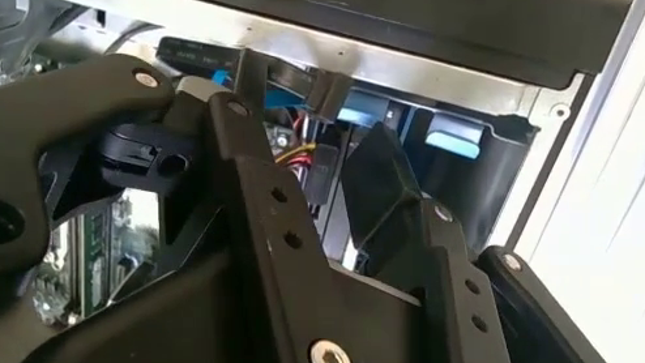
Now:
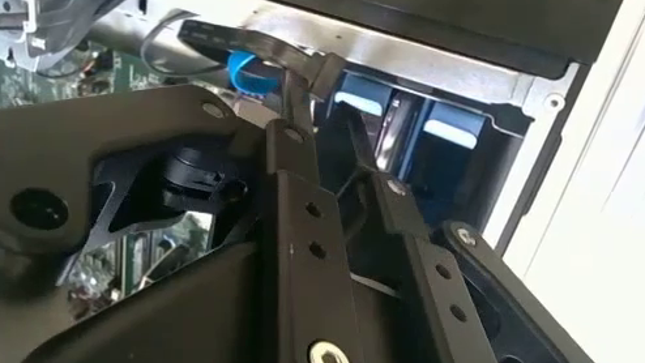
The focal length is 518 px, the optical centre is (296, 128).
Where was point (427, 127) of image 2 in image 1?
[429, 139]
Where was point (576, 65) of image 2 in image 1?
[581, 76]
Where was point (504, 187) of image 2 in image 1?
[509, 195]
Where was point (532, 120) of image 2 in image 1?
[538, 130]
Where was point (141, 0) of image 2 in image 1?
[99, 12]
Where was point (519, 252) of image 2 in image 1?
hidden
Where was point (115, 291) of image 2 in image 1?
[72, 315]
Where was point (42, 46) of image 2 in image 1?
out of view
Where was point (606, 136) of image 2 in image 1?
hidden
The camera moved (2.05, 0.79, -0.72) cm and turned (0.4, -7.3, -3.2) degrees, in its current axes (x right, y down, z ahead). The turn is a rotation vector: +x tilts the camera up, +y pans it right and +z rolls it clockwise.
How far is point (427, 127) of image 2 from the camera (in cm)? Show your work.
In image 1: (429, 139)
Lens distortion: small
Corrected for the turn = (429, 139) rotated by (-0.4, 7.3, 3.2) degrees = (501, 153)
Shift in x = 501 - 427 = 74 px
Pixels from centre = 501 - 296 = 205 px
Depth = (focal length · move right - pixels from centre · move ahead) / shift = (518 · 2.05 - 205 · (-0.72)) / 74 = (1061.9 - (-147.6)) / 74 = 1209.5 / 74 = 16.3 cm
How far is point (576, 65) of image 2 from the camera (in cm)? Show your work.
In image 1: (581, 76)
Lens distortion: small
Corrected for the turn = (581, 76) rotated by (-0.4, 7.3, 3.2) degrees = (676, 95)
Shift in x = 676 - 576 = 100 px
Pixels from centre = 676 - 296 = 380 px
Depth = (focal length · move right - pixels from centre · move ahead) / shift = (518 · 2.05 - 380 · (-0.72)) / 100 = (1061.9 - (-273.6)) / 100 = 1335.5 / 100 = 13.4 cm
